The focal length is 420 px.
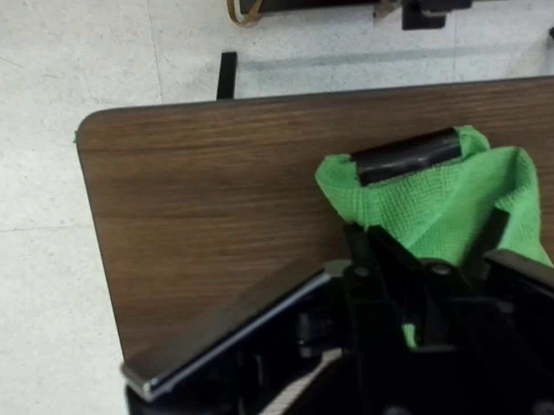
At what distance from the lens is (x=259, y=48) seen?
2.831ft

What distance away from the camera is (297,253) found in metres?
0.23

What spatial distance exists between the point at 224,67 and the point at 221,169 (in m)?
0.69

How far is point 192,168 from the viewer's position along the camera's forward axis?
0.724 feet

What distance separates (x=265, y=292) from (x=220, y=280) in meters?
0.13

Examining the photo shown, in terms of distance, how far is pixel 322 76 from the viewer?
0.87 m

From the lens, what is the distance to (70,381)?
3.715 feet

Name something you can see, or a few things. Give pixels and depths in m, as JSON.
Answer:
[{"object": "floor", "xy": [19, 288], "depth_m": 1.060}]

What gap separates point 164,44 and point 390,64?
45.9cm

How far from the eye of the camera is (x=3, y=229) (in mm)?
1016

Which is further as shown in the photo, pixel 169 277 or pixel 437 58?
pixel 437 58

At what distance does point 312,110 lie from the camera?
0.677 feet

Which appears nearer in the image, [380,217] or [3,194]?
[380,217]

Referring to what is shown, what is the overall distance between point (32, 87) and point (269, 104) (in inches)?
35.01

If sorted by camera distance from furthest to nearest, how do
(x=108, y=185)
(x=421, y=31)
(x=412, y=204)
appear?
(x=421, y=31), (x=108, y=185), (x=412, y=204)

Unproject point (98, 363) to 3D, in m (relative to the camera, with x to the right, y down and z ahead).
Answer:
(-0.452, 0.399, 1.110)

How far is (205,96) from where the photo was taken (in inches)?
35.44

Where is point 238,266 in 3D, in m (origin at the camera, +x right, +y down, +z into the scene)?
(-0.021, 0.032, 0.236)
